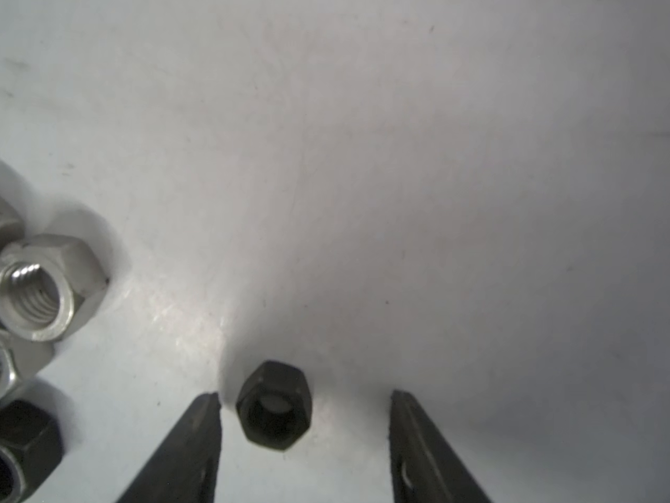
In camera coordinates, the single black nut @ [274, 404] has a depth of 3.7 inches.
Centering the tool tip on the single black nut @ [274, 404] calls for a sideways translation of 0.4 inches to the left.
